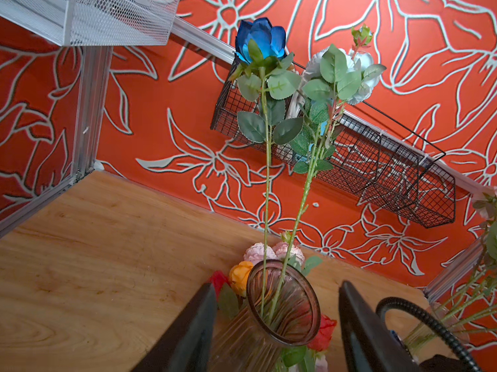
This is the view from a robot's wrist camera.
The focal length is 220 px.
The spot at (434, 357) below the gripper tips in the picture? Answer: yes
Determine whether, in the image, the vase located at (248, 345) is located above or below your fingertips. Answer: below
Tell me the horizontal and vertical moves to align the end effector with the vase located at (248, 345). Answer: left 3.0 cm, down 21.0 cm
